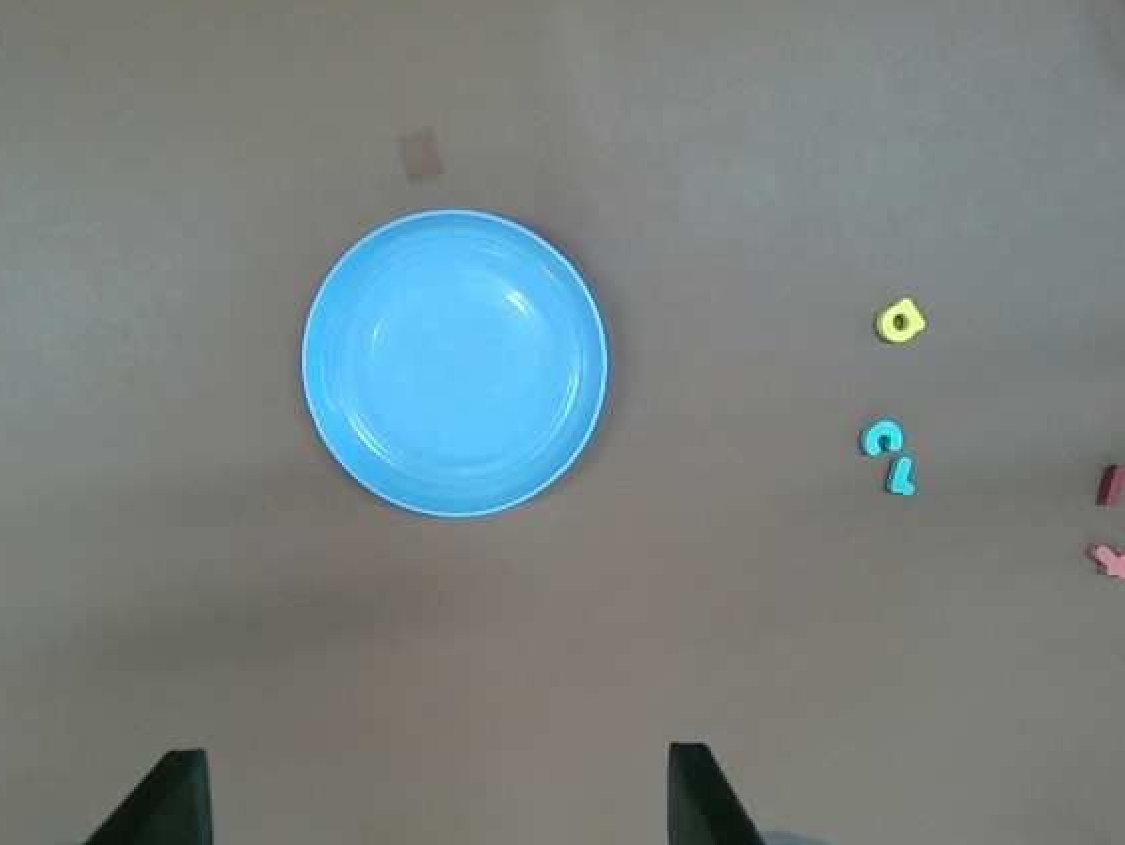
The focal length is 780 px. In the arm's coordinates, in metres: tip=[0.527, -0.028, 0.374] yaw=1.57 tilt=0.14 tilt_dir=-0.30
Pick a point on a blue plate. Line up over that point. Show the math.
Blue plate: pixel (453, 337)
Where the gripper would land: (499, 440)
Offset right in the image ≈ -0.029 m
Offset up in the image ≈ 0.070 m
Image right, in the arm's axes = (cos(yaw), sin(yaw)) = (cos(1.57), sin(1.57)) = (0.001, 1.000)
Image up, in the arm's axes = (-sin(yaw), cos(yaw)) = (-1.000, 0.001)
Move = offset right × image right + offset up × image up = -0.029 × (0.001, 1.000) + 0.070 × (-1.000, 0.001) = (-0.070, -0.029) m
New position = tip + move = (0.527, -0.028) + (-0.070, -0.029) = (0.457, -0.057) m
Length of the move = √((-0.070)² + (-0.029)²) = 0.076 m
Lined up already (within 0.02 m)? 0.076 ≥ 0.02, so no
